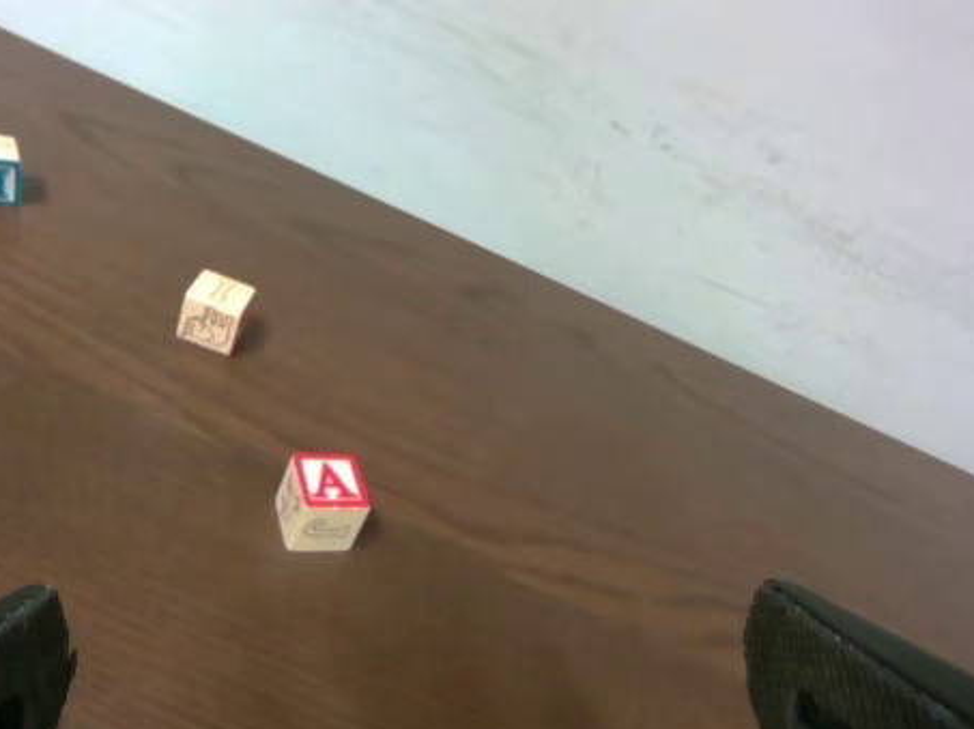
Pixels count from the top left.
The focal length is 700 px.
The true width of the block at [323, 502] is 0.042 m.
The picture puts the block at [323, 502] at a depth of 0.284 m.
